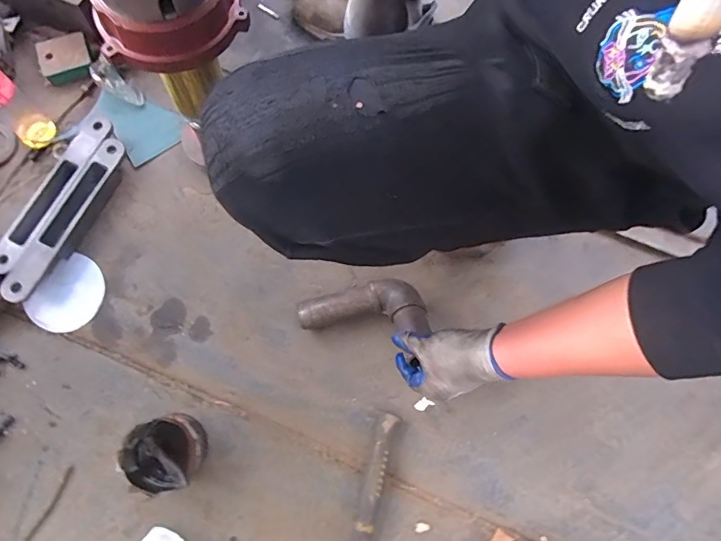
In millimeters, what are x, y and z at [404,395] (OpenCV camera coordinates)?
(66, 196, 712)

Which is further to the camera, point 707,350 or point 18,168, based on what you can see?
point 18,168

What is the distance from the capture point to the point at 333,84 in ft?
1.050

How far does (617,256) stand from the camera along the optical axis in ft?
2.665

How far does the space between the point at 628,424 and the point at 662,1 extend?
68.6cm

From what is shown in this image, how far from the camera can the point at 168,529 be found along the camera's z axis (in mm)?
620

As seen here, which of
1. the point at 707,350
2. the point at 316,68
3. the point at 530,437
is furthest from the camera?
the point at 530,437

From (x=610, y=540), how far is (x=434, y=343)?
0.440 meters

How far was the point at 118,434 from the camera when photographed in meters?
0.654

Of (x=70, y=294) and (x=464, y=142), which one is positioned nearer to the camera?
(x=464, y=142)

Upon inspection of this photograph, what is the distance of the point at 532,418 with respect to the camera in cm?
72.0

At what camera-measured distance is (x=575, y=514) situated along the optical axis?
0.705 m

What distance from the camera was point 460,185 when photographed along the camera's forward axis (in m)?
0.353

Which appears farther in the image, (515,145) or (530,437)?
(530,437)

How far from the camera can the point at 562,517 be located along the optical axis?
702 mm

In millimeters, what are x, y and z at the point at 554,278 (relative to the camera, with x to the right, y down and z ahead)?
(328, 13, 803)

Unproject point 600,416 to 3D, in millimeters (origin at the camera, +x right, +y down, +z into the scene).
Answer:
(365, 225, 729)

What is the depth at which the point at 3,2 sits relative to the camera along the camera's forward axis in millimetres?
764

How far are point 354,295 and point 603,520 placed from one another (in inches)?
19.60

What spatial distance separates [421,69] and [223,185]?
0.567 ft

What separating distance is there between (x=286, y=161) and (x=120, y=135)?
589mm

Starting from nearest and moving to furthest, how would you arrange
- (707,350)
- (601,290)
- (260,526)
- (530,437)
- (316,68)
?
(316,68), (707,350), (601,290), (260,526), (530,437)

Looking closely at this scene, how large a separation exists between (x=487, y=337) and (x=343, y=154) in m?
0.305
